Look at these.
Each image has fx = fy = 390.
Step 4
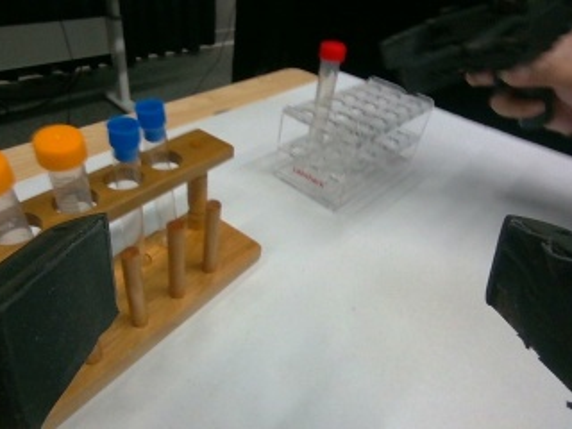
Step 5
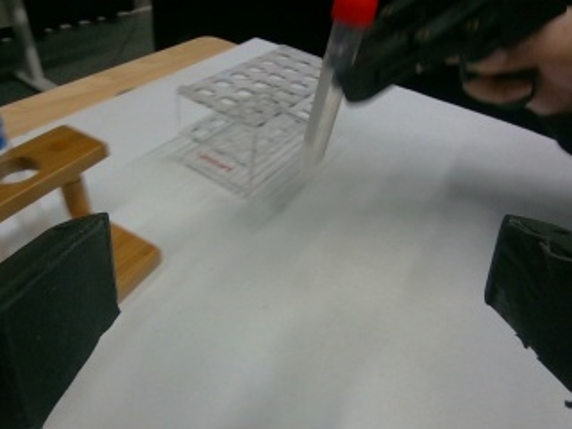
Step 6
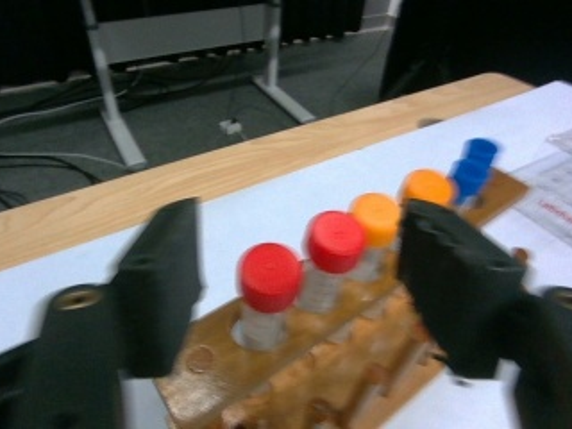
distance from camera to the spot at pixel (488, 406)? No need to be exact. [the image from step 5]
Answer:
approx. 229 millimeters
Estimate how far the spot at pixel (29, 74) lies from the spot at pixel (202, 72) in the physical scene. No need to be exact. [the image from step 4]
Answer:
approx. 913 millimeters
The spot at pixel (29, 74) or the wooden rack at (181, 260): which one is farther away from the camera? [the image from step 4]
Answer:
the spot at pixel (29, 74)
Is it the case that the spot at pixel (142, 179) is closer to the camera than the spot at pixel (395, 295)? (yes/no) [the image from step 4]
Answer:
yes
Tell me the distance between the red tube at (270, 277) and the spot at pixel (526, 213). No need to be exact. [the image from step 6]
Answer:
approx. 330 millimeters
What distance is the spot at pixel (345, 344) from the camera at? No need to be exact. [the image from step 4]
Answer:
approx. 253 millimeters
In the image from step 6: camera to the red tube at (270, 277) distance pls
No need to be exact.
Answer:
approx. 121 millimeters
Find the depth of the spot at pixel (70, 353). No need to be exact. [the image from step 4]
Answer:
approx. 71 millimeters
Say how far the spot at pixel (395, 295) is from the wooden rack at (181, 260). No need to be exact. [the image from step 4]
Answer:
approx. 161 millimeters
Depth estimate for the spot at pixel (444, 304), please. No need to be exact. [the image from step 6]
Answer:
approx. 80 millimeters
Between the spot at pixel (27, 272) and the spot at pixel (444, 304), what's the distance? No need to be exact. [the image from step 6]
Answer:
approx. 289 millimeters
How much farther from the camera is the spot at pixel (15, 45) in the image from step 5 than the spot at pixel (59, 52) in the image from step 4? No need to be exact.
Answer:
324 millimeters
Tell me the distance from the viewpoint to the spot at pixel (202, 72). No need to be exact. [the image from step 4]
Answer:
approx. 2306 millimeters
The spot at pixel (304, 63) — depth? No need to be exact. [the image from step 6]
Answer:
approx. 2218 millimeters
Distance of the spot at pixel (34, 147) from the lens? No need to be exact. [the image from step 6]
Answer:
approx. 1445 millimeters
